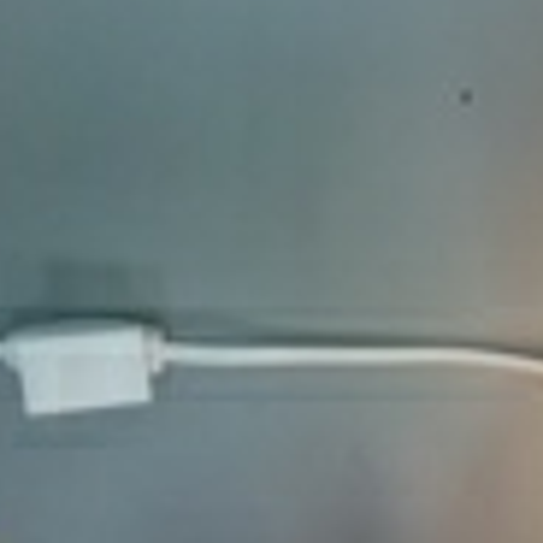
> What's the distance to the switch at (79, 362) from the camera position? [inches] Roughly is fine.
I'd say 13 in.
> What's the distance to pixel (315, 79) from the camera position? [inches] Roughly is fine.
I'd say 12 in.
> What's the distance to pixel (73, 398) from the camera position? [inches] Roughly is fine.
I'd say 13 in.
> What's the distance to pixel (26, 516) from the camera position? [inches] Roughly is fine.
I'd say 15 in.
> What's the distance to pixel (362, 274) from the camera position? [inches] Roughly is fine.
I'd say 13 in.
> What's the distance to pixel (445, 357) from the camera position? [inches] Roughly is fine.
I'd say 13 in.
